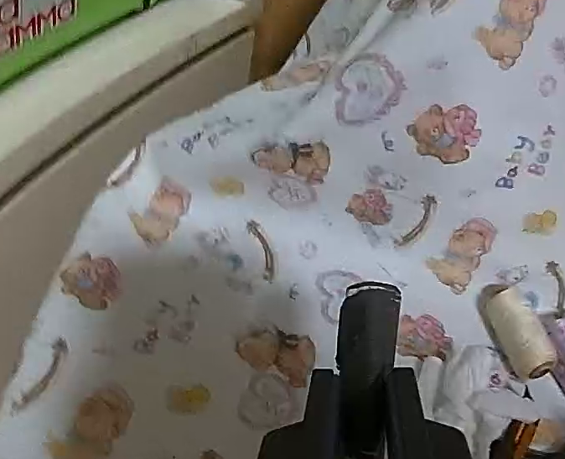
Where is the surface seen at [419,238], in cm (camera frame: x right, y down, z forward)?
(7.2, 0.5, 26.5)

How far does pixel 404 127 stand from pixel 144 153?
0.479 feet

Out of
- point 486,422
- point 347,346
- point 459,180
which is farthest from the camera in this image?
point 459,180

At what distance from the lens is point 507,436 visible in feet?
0.627

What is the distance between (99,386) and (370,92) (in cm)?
17.0

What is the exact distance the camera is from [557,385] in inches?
9.13

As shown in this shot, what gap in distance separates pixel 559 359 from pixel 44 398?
0.807ft

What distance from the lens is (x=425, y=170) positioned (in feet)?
0.773

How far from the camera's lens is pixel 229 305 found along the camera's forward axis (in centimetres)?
24.8

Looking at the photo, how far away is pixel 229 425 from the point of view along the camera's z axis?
0.668 ft

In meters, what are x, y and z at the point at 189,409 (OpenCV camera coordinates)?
(-0.041, 0.075, 0.207)

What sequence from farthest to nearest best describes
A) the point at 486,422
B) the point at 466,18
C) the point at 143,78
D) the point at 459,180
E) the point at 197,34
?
the point at 197,34 > the point at 143,78 > the point at 459,180 > the point at 486,422 > the point at 466,18

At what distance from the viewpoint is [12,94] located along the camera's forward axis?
31.7cm

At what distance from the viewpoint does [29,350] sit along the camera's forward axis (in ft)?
0.690

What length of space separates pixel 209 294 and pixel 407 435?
0.173 meters

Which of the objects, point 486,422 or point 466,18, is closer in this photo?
point 466,18

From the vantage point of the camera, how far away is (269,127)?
0.235 metres

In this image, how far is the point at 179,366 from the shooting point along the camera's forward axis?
0.221m

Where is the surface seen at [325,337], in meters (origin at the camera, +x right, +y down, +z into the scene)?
(0.020, 0.052, 0.242)

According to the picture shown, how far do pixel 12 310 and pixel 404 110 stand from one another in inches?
11.64

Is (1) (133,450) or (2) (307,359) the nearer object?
(1) (133,450)

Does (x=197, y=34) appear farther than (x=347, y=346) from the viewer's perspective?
Yes

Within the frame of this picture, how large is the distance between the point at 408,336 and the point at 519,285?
7.5cm
